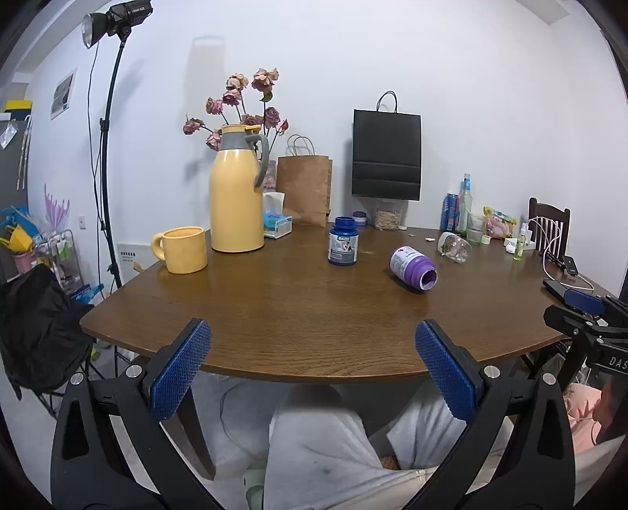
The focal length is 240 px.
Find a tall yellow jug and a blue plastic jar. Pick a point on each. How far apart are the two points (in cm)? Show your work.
Tall yellow jug: at (236, 177), depth ≈ 51.2 cm
Blue plastic jar: at (343, 234), depth ≈ 49.9 cm
Difference in the image plane ≈ 26.9 cm
Depth difference = 51.2 - 49.9 = 1.3 cm
Total distance = √(difference in the image plane² + depth difference²) = √(26.9² + 1.3²) = 26.9 cm
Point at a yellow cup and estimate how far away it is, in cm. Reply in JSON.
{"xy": [181, 246], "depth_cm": 41.9}
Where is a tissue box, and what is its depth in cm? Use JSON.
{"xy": [278, 225], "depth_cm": 69.1}
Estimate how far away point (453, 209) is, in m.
0.903
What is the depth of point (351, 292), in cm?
40.5
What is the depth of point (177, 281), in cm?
40.6
